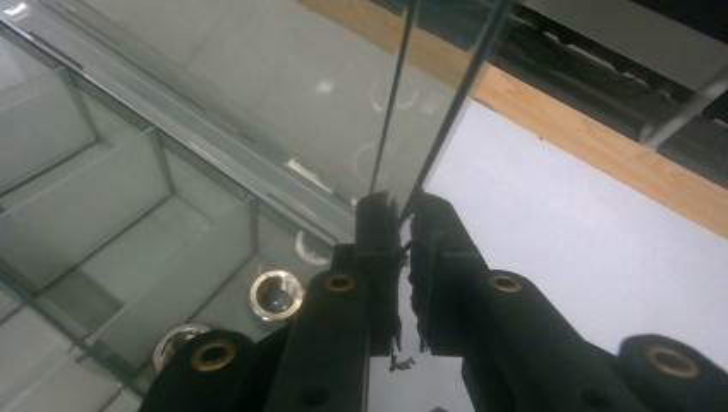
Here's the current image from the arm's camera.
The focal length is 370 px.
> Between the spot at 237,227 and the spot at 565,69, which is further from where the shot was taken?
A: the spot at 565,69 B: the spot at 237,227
A
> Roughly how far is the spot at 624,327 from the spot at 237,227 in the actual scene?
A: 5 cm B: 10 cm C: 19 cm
C
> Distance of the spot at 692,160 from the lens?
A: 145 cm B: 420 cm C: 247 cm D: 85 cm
A
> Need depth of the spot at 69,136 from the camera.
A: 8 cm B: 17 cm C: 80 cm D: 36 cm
B
